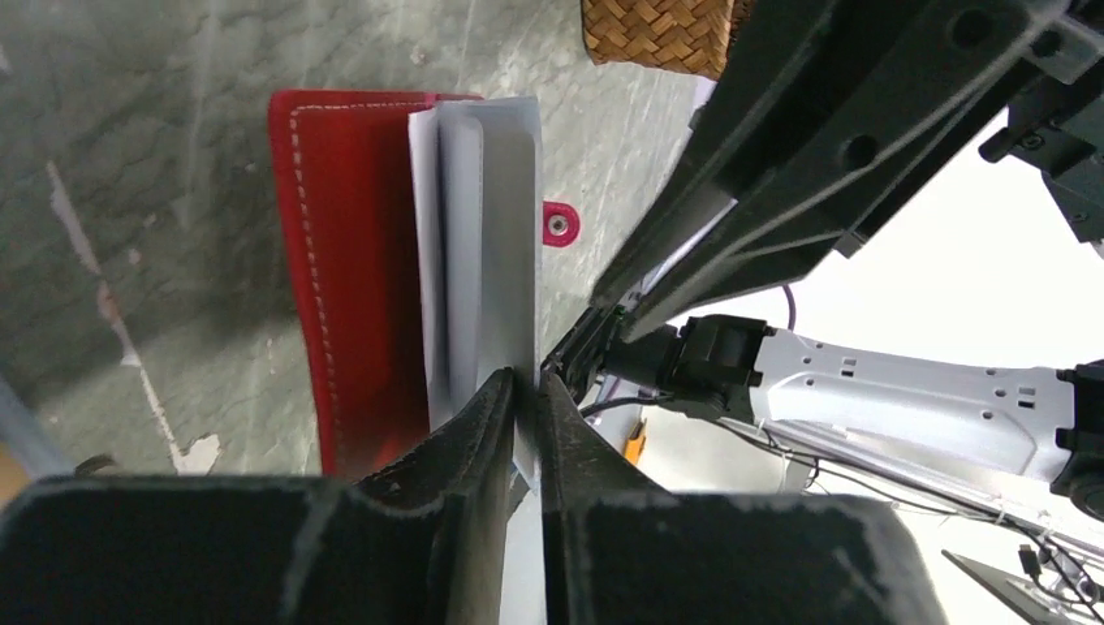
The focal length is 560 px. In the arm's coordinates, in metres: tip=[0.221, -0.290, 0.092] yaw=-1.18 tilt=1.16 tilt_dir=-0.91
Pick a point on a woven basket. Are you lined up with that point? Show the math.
Woven basket: at (654, 33)
Going straight down, the gripper lands at: (293, 305)
Gap right in the image ≈ 0.213 m
Gap up in the image ≈ 0.050 m
Image right, in the arm's axes = (cos(yaw), sin(yaw)) = (cos(-1.18), sin(-1.18)) = (0.381, -0.925)
Image up, in the arm's axes = (-sin(yaw), cos(yaw)) = (0.925, 0.381)
Move = gap right · image right + gap up · image up = 0.213 · (0.381, -0.925) + 0.050 · (0.925, 0.381) = (0.127, -0.178) m
Goal = tip + move = (0.221, -0.290) + (0.127, -0.178) = (0.348, -0.468) m
Length of the move = √(0.127² + (-0.178)²) = 0.219 m
Lined up (within 0.02 m)? 0.219 ≥ 0.02, so no
